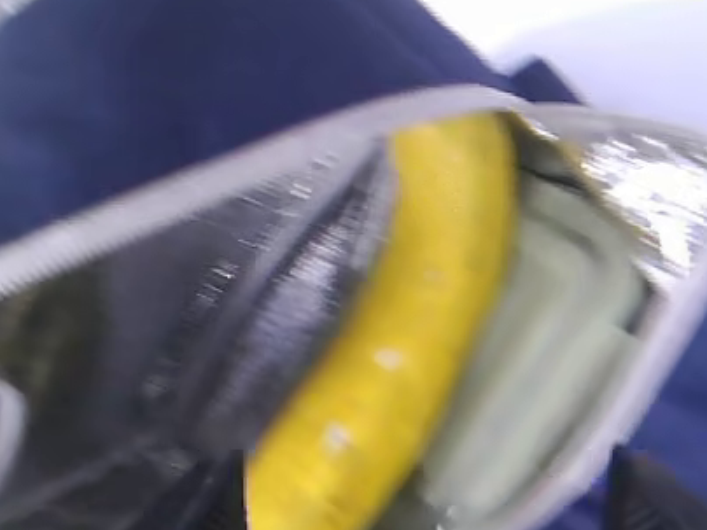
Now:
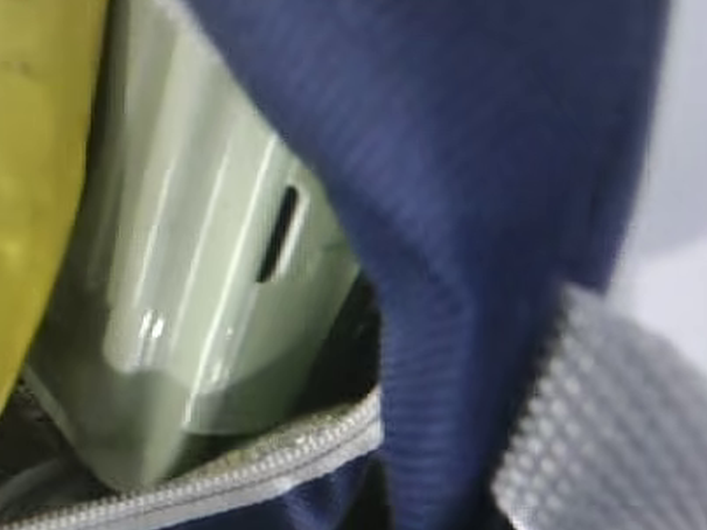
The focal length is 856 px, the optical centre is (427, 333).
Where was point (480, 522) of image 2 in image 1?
on the gripper
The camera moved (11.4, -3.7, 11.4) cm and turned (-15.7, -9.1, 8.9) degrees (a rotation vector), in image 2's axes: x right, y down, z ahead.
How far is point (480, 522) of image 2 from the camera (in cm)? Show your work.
In image 1: it moves with the camera, so can't triangulate
Depth ≈ 9.6 cm
